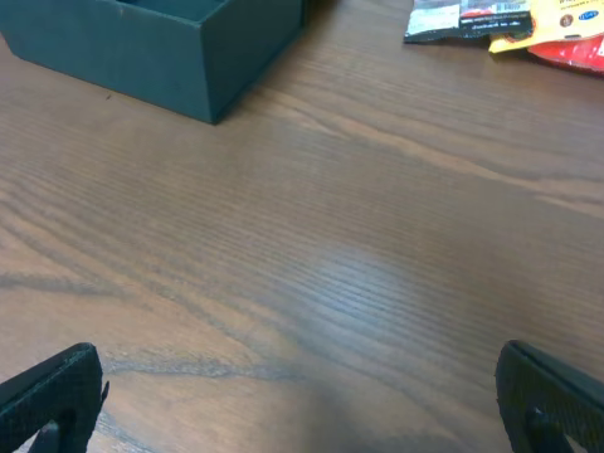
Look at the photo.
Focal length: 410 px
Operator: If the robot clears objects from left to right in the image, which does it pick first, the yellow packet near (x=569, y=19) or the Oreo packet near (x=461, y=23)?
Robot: the Oreo packet
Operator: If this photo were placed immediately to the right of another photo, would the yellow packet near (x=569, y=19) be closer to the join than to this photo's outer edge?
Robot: no
